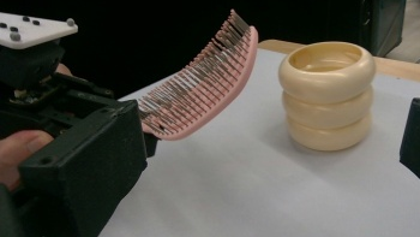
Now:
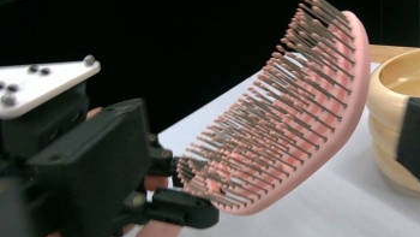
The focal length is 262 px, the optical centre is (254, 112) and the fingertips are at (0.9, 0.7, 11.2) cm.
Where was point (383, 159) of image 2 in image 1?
[292, 126]
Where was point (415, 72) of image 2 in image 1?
[319, 61]
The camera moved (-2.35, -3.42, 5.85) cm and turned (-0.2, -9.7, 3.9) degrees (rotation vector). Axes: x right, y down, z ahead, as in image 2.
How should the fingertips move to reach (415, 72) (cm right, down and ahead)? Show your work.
Match in image 1: (319, 61)
Lens distortion: small
Corrected for the turn = (319, 61) rotated by (0.2, 9.7, -3.9) degrees = (365, 51)
Parallax in x = 365 - 415 = -50 px
Pixels from centre = 365 - 254 = 111 px
Depth = (focal length * move right - pixels from centre * move ahead) / parallax = (262 * (-2.35) - 111 * 5.85) / (-50) = (-615.7 - 649.35) / (-50) = -1265.05 / (-50) = 25.3 cm
Right of the camera ~ 15.8 cm
Down from the camera ~ -3.9 cm
From the fingertips = (right, down, depth) - fingertips = (15.8, -3.9, 25.3) - (0.9, 0.7, 11.2) = (14.9, -4.6, 14.1) cm
Between the fingers? no
